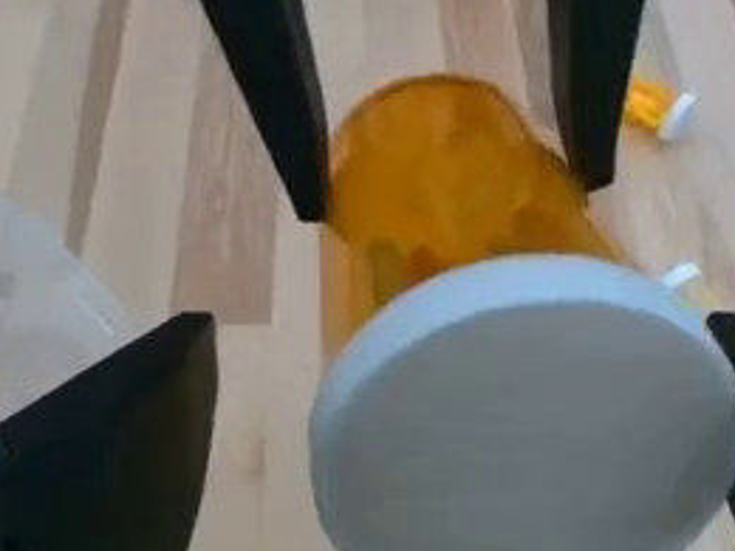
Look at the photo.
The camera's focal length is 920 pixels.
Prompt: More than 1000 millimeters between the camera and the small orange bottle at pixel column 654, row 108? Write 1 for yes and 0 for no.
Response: 0

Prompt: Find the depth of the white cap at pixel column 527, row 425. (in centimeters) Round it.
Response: Maybe 9 centimeters.

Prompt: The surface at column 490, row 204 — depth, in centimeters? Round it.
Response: Around 11 centimeters.

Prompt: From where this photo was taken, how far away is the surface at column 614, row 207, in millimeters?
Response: Roughly 464 millimeters from the viewpoint.

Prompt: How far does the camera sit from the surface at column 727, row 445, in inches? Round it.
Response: The camera is 4 inches from the surface at column 727, row 445.

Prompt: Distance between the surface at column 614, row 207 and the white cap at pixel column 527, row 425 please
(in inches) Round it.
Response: Around 15 inches, point to point.

